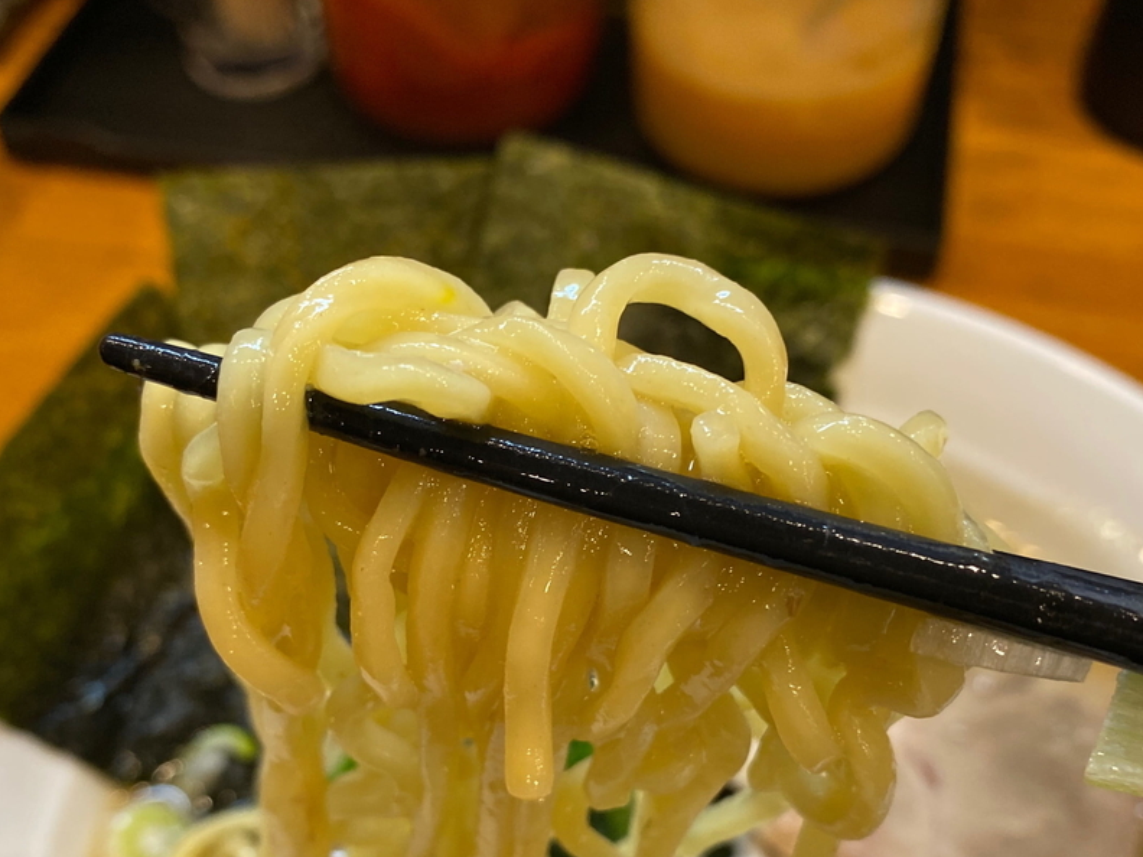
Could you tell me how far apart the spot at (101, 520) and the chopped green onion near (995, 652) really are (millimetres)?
163 mm.

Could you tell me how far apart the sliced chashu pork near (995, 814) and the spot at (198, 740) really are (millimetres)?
134 mm.

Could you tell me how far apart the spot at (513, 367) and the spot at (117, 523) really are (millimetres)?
133 mm.

